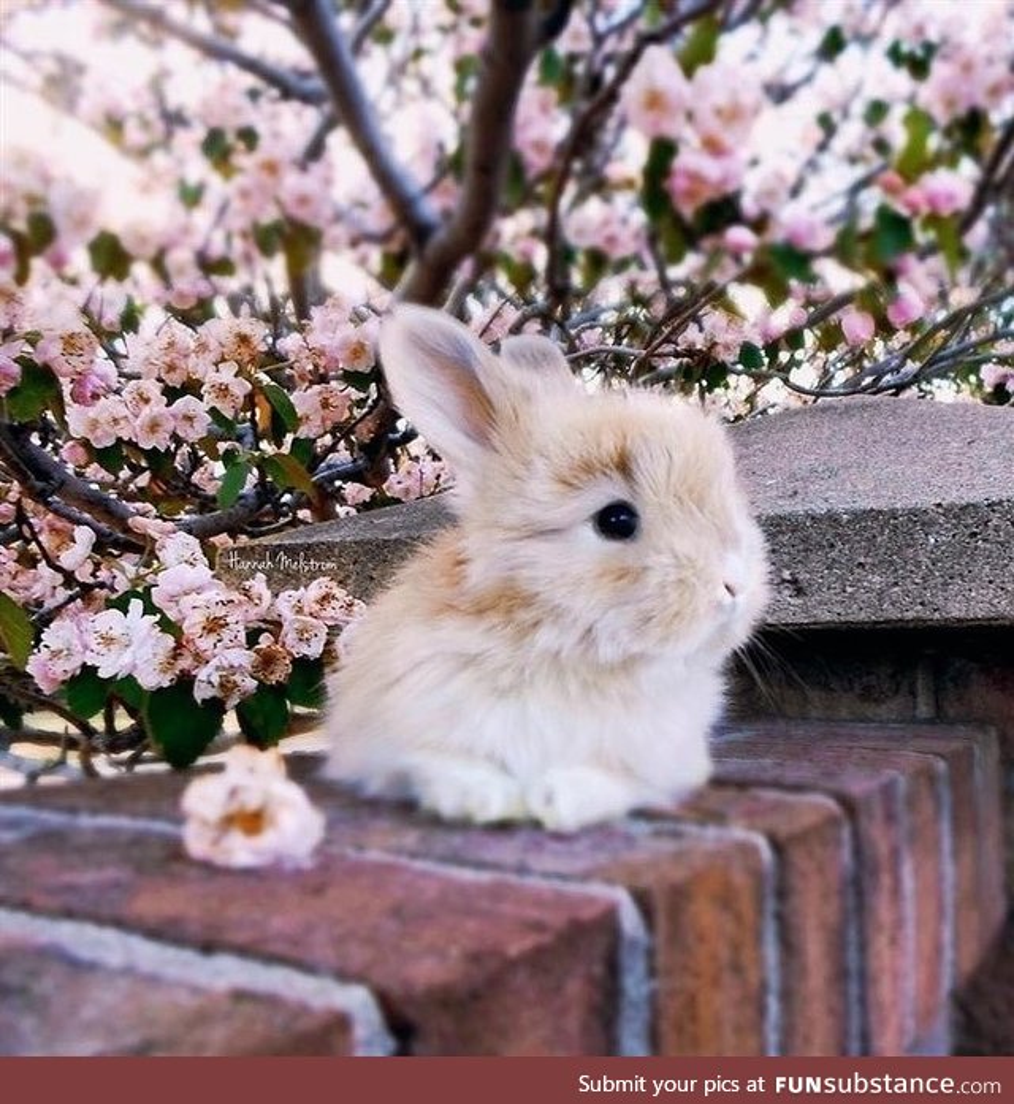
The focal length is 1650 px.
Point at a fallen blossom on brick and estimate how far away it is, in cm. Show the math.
Position in the image: (249, 814)
Opposite edges: (181, 803), (322, 826)
Apparent size = √((322 − 181)² + (826 − 803)²) = 143 px
Physical size ≈ 3.4 cm
Distance from the camera = focal length × physical size / apparent size = 1650 × 3.4 / 143 = 39.2 cm
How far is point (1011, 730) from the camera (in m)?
0.590
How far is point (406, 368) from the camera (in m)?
0.505
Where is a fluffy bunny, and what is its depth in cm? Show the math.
Position in the image: (550, 596)
Opposite edges: (522, 814), (560, 354)
Apparent size = √((560 − 522)² + (814 − 354)²) = 462 px
Physical size ≈ 13.4 cm
Distance from the camera = focal length × physical size / apparent size = 1650 × 13.4 / 462 = 47.9 cm
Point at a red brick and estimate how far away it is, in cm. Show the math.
Position in the image: (656, 879)
Opposite edges: (311, 784), (761, 968)
Apparent size = √((761 − 311)² + (968 − 784)²) = 486 px
Physical size ≈ 11.7 cm
Distance from the camera = focal length × physical size / apparent size = 1650 × 11.7 / 486 = 39.7 cm
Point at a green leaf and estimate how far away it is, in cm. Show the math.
Position in the image: (181, 723)
Opposite edges: (162, 688), (200, 754)
Apparent size = √((200 − 162)² + (754 − 688)²) = 76 px
Physical size ≈ 2.9 cm
Distance from the camera = focal length × physical size / apparent size = 1650 × 2.9 / 76 = 63.0 cm
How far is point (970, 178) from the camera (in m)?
0.435
